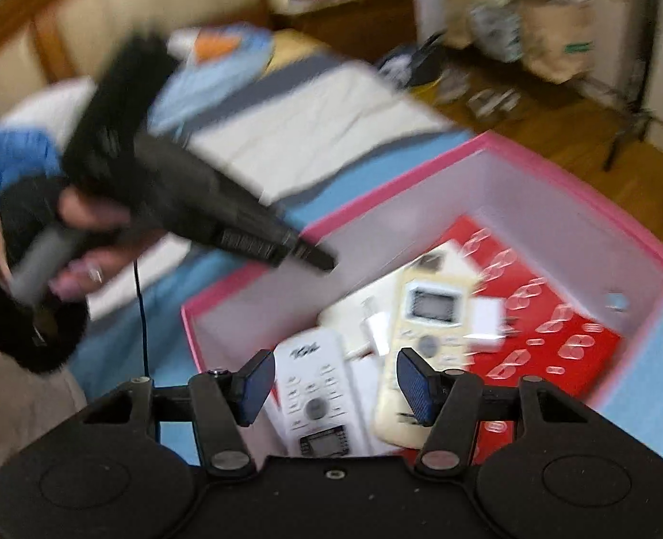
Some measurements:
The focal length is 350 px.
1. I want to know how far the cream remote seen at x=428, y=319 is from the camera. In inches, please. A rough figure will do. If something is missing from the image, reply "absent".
10
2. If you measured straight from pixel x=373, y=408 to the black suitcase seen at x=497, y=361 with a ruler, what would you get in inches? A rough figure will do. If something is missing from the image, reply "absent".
absent
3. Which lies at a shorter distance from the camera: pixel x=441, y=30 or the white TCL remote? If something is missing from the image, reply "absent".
white TCL remote
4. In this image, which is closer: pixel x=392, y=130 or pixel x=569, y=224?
pixel x=569, y=224
